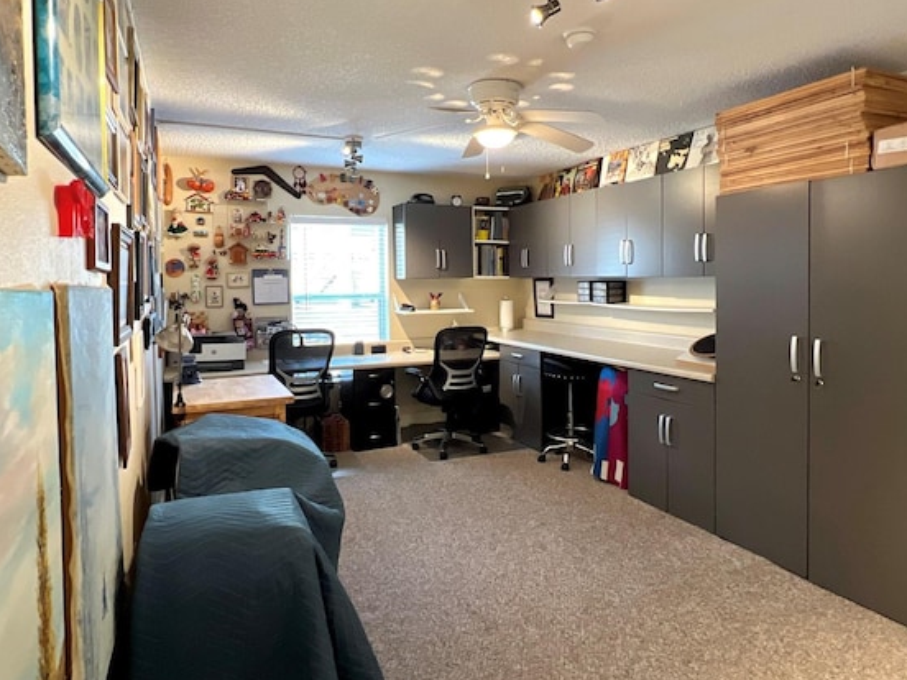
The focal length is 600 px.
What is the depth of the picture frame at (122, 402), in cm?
143.5
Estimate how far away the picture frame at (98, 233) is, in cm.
119.6
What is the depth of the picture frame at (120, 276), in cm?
151.9
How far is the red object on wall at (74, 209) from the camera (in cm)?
93.2
